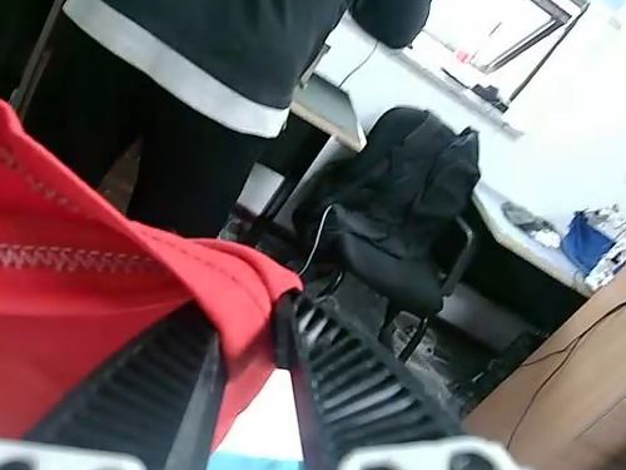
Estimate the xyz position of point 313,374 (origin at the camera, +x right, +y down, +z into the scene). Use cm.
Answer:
(0.0, 2.4, 10.0)

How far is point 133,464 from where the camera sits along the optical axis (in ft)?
0.245

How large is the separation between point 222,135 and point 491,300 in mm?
1599

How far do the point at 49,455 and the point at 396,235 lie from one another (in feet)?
6.182

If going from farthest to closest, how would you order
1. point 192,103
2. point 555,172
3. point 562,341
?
1. point 555,172
2. point 562,341
3. point 192,103

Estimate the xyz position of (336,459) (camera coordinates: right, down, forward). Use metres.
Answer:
(0.003, 0.031, 0.081)

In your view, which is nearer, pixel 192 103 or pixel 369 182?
pixel 192 103

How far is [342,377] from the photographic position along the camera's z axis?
99mm

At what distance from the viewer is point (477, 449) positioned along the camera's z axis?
79 mm

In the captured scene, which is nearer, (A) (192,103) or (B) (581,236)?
(A) (192,103)

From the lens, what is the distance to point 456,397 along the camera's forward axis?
199.7 centimetres

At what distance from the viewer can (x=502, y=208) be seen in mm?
2034

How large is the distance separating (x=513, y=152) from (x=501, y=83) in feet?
0.925

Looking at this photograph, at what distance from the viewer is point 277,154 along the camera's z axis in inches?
72.50

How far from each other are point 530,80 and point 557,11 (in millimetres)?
249

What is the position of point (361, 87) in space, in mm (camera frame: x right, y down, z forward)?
(182, -558, 2115)

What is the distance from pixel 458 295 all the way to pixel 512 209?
1.236 feet

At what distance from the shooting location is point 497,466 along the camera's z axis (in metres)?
0.077

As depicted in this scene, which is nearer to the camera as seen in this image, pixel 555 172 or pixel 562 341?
pixel 562 341

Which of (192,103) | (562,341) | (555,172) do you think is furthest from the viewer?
(555,172)

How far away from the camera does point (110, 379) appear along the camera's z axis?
9.6 cm

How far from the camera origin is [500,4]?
6.574 ft

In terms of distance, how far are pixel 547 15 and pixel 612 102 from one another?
42.4 centimetres
